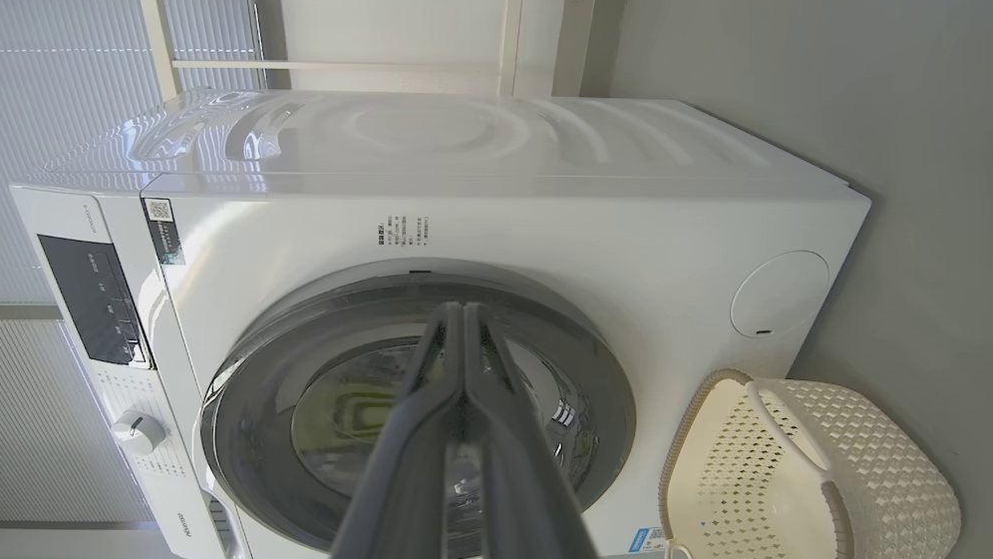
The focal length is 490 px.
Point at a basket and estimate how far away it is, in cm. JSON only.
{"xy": [887, 487], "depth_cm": 35.4}
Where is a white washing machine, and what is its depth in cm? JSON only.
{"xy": [508, 219], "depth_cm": 41.8}
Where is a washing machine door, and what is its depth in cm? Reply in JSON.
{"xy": [279, 437], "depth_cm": 52.1}
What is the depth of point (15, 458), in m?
1.668
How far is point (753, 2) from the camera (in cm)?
61.0
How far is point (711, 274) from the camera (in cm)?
45.8
